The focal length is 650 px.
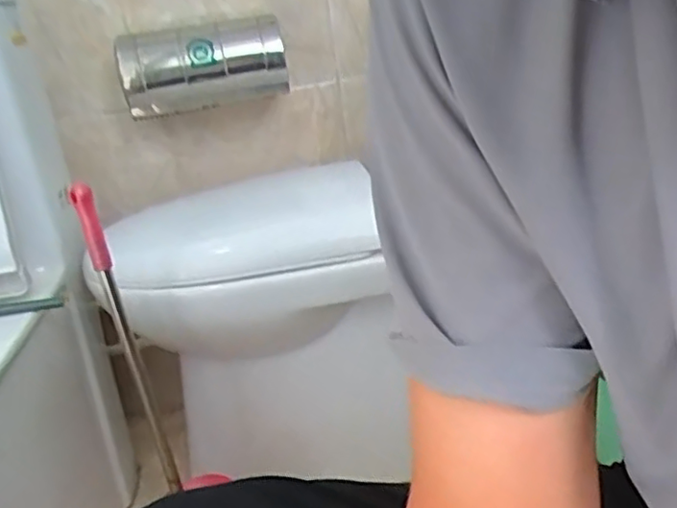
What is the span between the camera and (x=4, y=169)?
73.2cm

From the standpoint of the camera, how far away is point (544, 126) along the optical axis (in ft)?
0.652

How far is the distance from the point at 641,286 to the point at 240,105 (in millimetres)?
870

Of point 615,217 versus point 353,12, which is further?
point 353,12

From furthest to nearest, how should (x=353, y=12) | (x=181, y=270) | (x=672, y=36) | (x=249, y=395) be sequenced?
(x=353, y=12)
(x=249, y=395)
(x=181, y=270)
(x=672, y=36)

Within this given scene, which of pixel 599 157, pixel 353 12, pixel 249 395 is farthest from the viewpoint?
pixel 353 12

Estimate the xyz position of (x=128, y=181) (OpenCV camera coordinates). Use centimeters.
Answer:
(-33.9, -11.8, 104.9)

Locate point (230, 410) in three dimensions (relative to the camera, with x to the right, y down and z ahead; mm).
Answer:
(-153, 224, 931)

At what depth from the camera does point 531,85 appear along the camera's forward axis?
0.198 m

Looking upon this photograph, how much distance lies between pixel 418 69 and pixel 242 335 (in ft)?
2.264

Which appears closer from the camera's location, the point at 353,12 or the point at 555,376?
the point at 555,376

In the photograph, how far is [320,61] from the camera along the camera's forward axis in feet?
3.456

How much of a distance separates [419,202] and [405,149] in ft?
0.067

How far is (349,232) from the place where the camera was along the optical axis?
106.8cm

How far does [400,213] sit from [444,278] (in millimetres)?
33

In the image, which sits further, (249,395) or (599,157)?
(249,395)

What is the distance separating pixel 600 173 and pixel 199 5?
3.023ft

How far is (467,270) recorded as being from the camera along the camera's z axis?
232 mm

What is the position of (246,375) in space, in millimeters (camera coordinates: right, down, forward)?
(-134, 178, 950)

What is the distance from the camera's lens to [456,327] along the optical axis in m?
0.239

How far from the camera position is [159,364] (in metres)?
1.091

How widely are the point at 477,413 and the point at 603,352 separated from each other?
0.171ft

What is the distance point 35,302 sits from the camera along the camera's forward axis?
2.523ft
